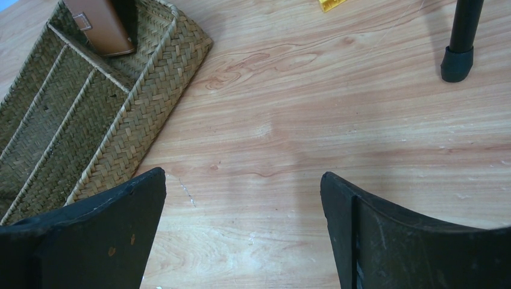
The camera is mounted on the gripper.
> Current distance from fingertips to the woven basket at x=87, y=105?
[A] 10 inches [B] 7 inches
A
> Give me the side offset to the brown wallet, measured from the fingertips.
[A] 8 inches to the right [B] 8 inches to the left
B
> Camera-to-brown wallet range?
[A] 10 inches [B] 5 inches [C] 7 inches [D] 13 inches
D
